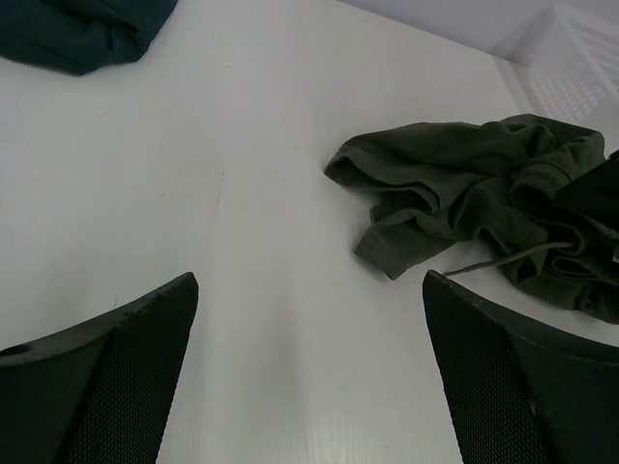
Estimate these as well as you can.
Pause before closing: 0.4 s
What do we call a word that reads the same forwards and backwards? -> It is called a palindrome.
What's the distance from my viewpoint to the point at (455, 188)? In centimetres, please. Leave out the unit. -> 36.2
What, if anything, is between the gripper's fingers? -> Nothing
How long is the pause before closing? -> 0.4 s
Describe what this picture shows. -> A crumpled olive-green fabric item with a brown cord lies on a white surface, with dark green fabric at the top left, a white perforated container at the top right and two black gripper fingers at the bottom.
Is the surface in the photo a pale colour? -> Yes, it is
